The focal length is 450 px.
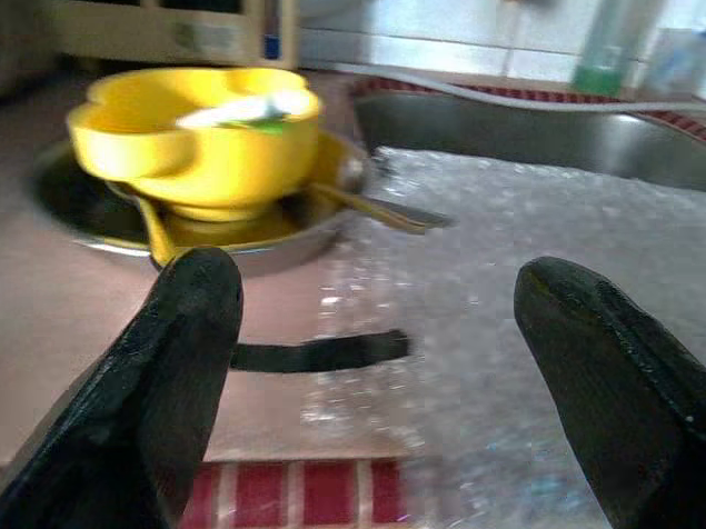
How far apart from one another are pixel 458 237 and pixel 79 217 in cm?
16.5

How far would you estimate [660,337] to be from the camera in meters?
0.069

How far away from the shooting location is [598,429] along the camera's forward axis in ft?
0.239

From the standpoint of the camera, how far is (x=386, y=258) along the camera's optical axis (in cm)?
18.3

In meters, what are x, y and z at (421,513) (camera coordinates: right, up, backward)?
(0.019, -0.068, -0.122)

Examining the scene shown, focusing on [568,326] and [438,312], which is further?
[438,312]

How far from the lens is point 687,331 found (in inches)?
6.50

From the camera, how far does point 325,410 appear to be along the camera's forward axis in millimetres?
146

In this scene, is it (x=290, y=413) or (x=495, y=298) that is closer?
(x=290, y=413)

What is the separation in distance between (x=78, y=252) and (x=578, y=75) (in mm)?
603

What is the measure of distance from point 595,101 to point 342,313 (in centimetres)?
51.9

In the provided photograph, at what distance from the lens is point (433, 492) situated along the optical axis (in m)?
0.123

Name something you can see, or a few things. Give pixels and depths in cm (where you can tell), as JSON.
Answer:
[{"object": "spoon", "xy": [370, 209], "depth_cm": 19.6}, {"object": "metal dish", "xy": [281, 237]}]

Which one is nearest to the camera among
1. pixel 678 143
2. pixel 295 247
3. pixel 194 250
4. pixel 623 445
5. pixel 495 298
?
pixel 623 445

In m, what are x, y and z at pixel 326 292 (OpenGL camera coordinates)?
(-0.011, -0.012, -0.188)

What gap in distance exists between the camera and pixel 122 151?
17.5 centimetres

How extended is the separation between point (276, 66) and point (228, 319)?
38.4 centimetres

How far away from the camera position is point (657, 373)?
63mm
